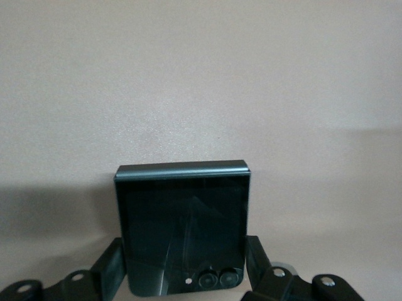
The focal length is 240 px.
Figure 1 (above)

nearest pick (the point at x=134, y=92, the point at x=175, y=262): the point at x=175, y=262
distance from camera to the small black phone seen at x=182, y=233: 139 mm
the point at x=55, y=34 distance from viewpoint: 161 mm
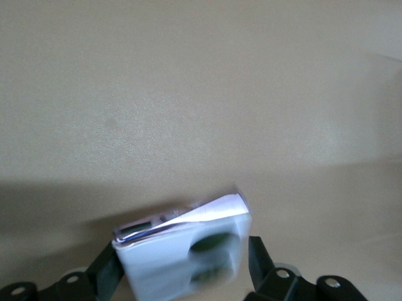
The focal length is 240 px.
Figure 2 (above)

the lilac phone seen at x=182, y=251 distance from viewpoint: 143 mm
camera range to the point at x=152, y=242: 134 mm
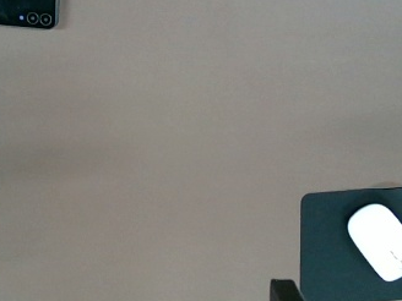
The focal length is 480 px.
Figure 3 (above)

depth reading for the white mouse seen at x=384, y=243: 584 mm
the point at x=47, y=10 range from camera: 460 mm
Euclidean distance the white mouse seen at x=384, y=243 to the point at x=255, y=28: 295 mm
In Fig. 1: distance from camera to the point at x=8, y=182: 148 mm
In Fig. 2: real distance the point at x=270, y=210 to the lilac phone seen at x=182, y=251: 120 mm
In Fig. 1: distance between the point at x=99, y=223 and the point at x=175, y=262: 59 mm
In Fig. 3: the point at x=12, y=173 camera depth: 527 mm
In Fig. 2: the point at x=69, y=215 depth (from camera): 163 mm
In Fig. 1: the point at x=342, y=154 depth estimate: 233 mm
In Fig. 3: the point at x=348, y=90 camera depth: 537 mm
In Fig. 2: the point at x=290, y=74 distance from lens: 254 mm
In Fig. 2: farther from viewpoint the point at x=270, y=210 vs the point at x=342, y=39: the point at x=342, y=39
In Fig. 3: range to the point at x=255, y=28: 500 mm
